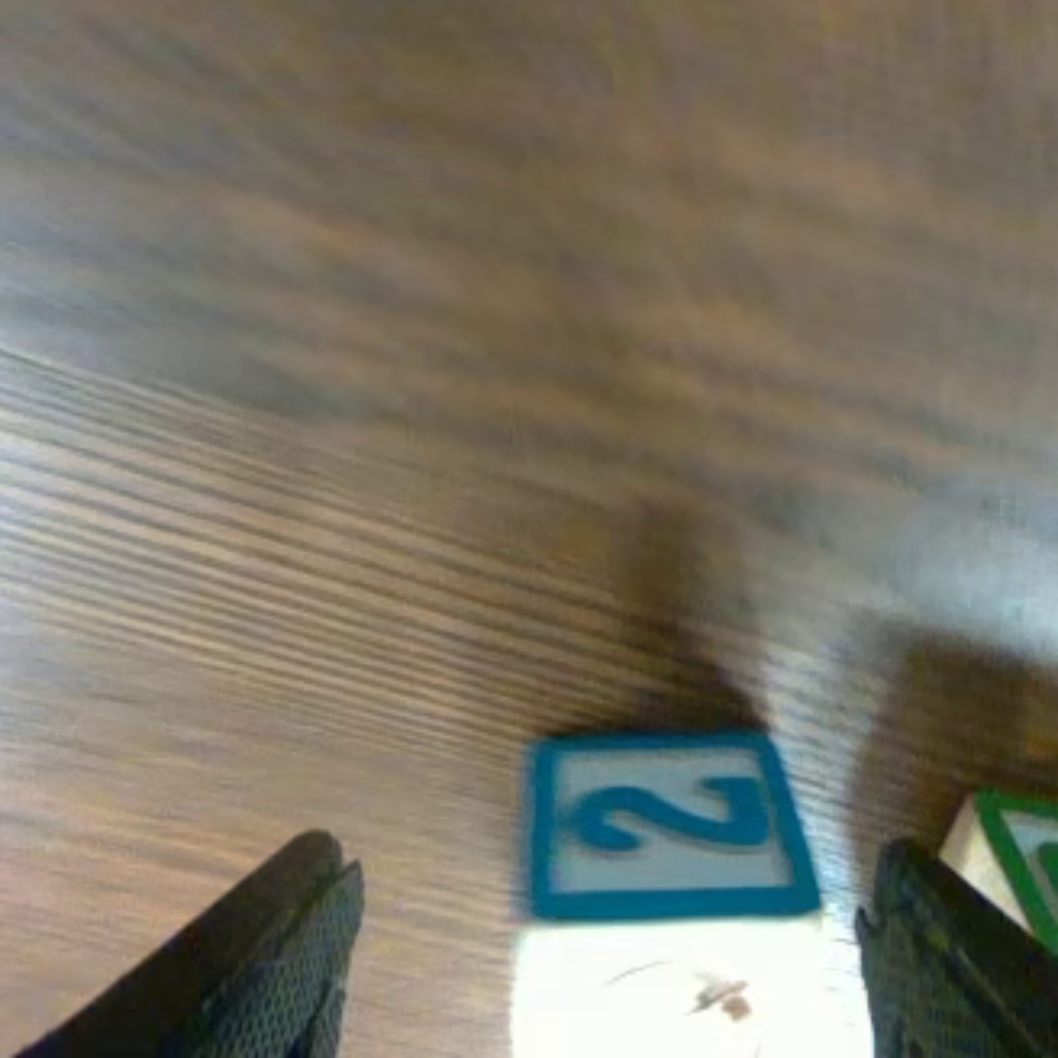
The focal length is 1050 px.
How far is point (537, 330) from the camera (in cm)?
10.2
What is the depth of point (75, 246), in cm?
9.9
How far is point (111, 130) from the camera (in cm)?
9.5
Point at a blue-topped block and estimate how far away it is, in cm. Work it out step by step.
Position in the image: (666, 837)
Endpoints: (529, 831), (797, 824)
Span in the image = √((797 − 529)² + (831 − 824)²) = 268 px
Physical span ≈ 2.8 cm
Distance = focal length × physical span / span in the image = 1050 × 2.8 / 268 = 11.0 cm
